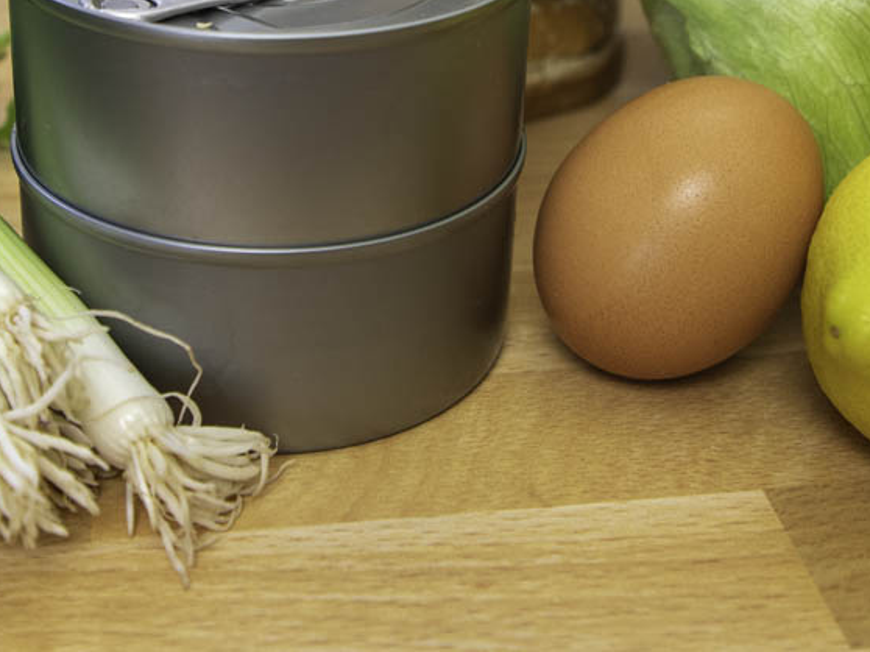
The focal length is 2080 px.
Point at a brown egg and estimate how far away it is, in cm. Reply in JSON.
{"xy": [677, 226], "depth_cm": 32.5}
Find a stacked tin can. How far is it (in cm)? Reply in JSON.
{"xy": [275, 130], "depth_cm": 30.3}
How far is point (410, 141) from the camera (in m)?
0.310
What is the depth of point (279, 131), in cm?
30.4
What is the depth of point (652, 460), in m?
0.327
